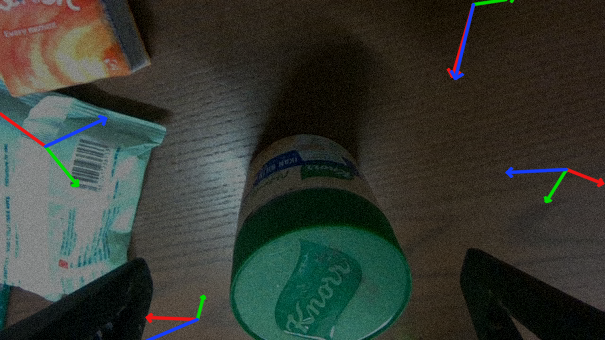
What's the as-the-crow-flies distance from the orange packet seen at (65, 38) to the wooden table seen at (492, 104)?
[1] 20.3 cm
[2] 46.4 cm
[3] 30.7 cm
[1]
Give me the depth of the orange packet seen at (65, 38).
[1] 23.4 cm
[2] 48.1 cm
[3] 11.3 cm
[3]
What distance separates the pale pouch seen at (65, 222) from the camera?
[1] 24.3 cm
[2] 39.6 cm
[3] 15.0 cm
[3]
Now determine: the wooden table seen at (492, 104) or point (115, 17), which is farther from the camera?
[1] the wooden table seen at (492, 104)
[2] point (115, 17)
[1]
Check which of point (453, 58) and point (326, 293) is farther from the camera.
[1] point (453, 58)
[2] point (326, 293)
[1]
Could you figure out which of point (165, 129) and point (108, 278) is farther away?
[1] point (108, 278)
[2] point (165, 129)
[2]
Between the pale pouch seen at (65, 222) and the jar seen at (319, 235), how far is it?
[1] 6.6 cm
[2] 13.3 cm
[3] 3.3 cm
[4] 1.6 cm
[2]
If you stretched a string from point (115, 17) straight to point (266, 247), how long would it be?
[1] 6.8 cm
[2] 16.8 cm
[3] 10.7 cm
[3]
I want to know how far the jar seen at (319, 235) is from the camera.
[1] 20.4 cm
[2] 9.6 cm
[2]
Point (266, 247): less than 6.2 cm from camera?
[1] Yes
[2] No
[2]
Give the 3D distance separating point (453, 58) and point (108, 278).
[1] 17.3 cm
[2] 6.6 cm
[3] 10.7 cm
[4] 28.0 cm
[1]
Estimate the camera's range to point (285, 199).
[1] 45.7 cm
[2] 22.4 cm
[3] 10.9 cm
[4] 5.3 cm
[3]
